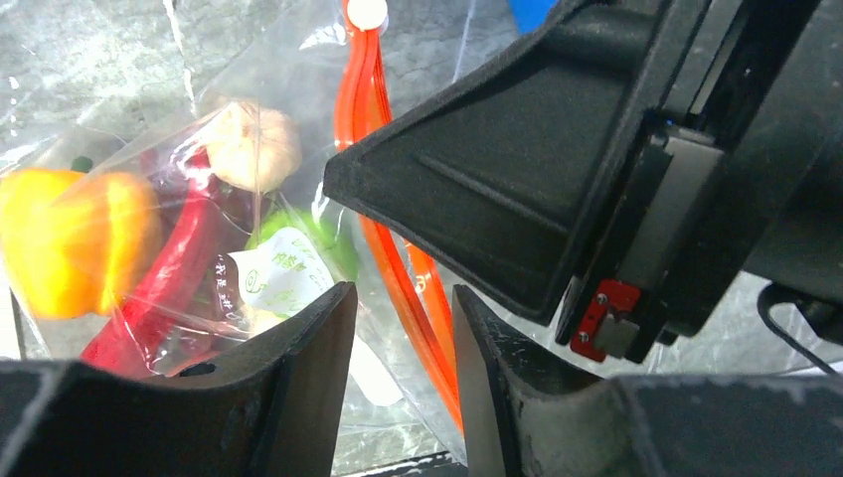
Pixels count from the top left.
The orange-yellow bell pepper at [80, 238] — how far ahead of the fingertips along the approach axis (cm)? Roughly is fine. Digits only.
5

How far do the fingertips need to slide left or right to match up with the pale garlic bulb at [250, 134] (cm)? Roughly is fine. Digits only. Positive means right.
-8

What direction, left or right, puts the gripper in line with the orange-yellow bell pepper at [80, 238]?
left

